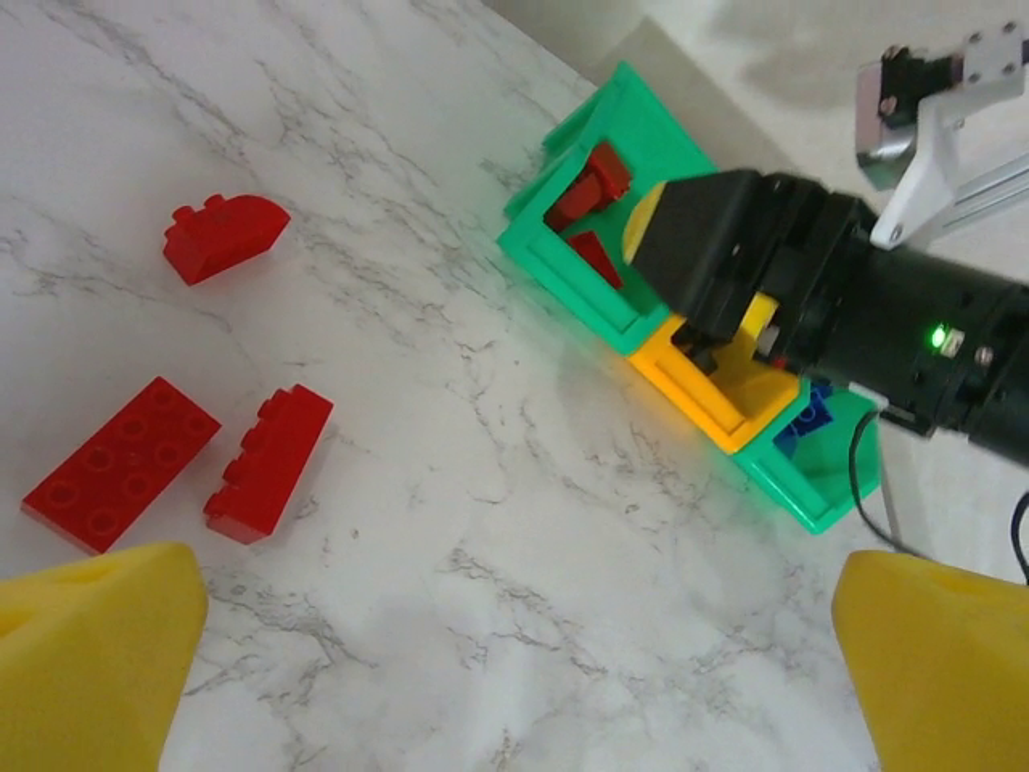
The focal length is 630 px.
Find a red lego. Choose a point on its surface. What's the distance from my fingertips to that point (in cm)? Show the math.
Where the fingertips would meet: pixel (518, 579), depth ≈ 9.5 cm
Red lego: pixel (113, 478), depth ≈ 22.7 cm
Ahead = object depth - fingertip depth = 22.7 - 9.5 = 13.2 cm
Right of the fingertips ≈ -14.6 cm
Down from the fingertips ≈ 0.5 cm
Straight-line distance = √(ahead² + right² + down²) = √(13.2² + (-14.6)² + 0.5²) = 19.7 cm
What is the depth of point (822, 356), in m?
0.24
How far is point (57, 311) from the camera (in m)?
0.25
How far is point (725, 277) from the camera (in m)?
0.24
